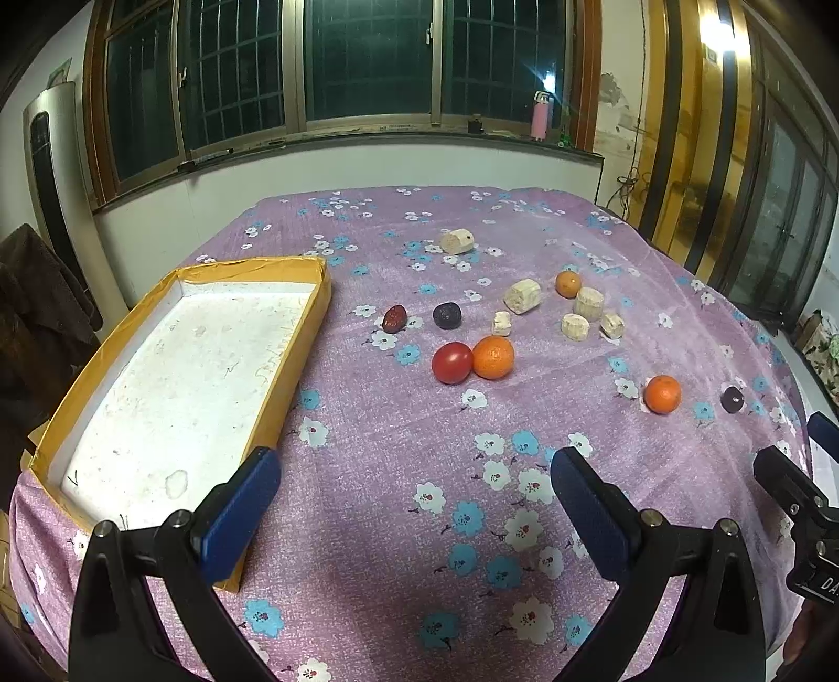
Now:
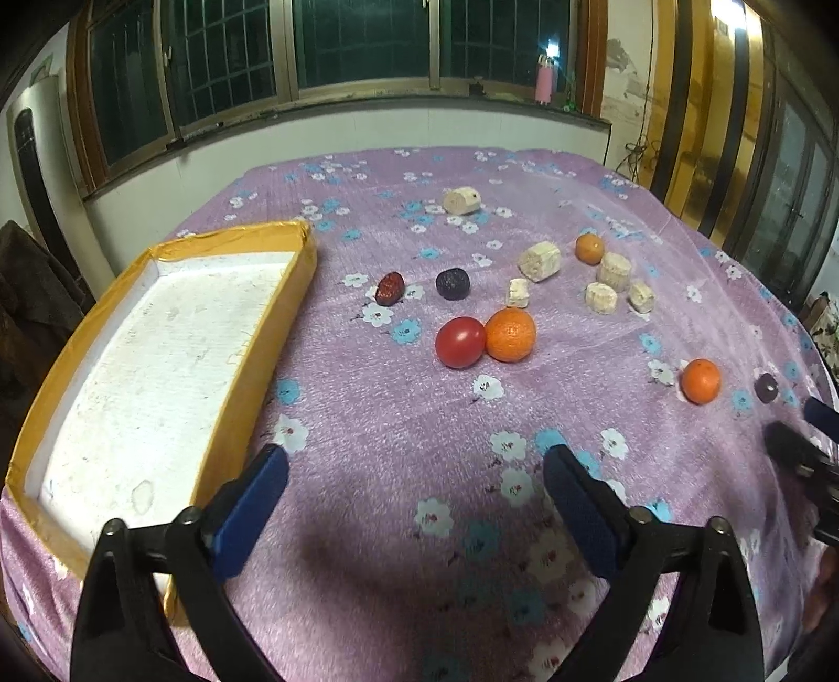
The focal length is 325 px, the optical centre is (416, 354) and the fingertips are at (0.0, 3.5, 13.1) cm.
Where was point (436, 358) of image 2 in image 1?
[432, 376]
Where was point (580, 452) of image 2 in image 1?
[549, 449]
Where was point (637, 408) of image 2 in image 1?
[602, 417]
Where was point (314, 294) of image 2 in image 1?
[330, 321]
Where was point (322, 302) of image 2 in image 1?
[336, 328]
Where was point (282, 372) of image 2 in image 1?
[305, 384]
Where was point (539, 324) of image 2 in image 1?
[519, 349]
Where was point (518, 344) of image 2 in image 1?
[499, 365]
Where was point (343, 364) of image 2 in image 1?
[356, 379]
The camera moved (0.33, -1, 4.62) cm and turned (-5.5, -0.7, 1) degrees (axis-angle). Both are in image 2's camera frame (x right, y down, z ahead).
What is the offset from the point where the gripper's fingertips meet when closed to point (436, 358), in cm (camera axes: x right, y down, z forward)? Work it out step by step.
Match in image 1: (432, 376)
Lens distortion: small
Corrected for the turn = (432, 376) rotated by (5.5, 0.7, -1) degrees = (436, 344)
Disparity in y = 344 - 358 = -14 px
Pixels from centre = 344 - 354 = -10 px
Depth = (focal length * move down - pixels from centre * move ahead) / disparity = (325 * (-1) - (-10) * 4.62) / (-14) = (-325 - (-46.2)) / (-14) = -278.8 / (-14) = 19.9 cm
Right of the camera = (x - centre x) * depth / focal length = (436 - 416) * 19.9 / 325 = 1.2 cm
Down from the camera = (y - centre y) * depth / focal length = (358 - 354) * 19.9 / 325 = 0.2 cm
Offset = (right, down, depth) - fingertips = (1.2, 0.2, 19.9) - (0.0, 3.5, 13.1) = (1.2, -3.3, 6.8) cm
Is that point where the fingertips would close? no
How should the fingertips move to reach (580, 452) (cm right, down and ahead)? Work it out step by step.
Match in image 1: (549, 449)
Lens distortion: large, but it has little effect on this depth
Corrected for the turn = (549, 449) rotated by (5.5, 0.7, -1) degrees = (552, 414)
Disparity in y = 414 - 452 = -38 px
Pixels from centre = 414 - 354 = 60 px
Depth = (focal length * move down - pixels from centre * move ahead) / disparity = (325 * (-1) - 60 * 4.62) / (-38) = (-325 - 277.2) / (-38) = -602.2 / (-38) = 15.8 cm
Right of the camera ≈ 9.2 cm
Down from the camera ≈ 5.4 cm
Offset = (right, down, depth) - fingertips = (9.2, 5.4, 15.8) - (0.0, 3.5, 13.1) = (9.2, 1.9, 2.7) cm
Is that point where the fingertips would close? no
